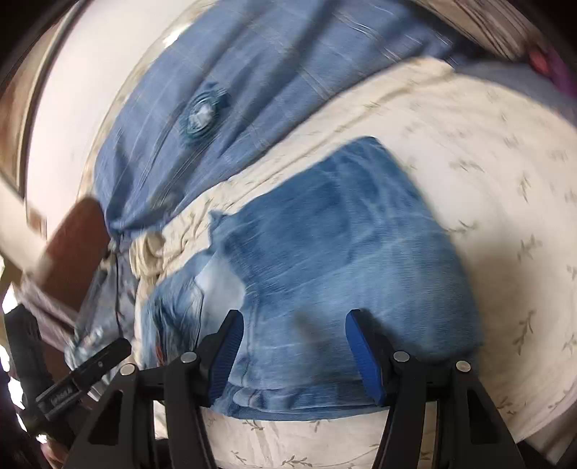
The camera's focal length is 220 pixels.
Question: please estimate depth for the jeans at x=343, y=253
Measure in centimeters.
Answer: 15.2 cm.

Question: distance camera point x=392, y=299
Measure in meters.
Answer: 0.115 m.

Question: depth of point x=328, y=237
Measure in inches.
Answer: 6.4 in.

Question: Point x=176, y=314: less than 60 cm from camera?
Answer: Yes.

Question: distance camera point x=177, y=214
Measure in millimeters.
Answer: 526 mm.

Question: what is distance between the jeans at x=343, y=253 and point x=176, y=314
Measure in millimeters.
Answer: 219 mm.

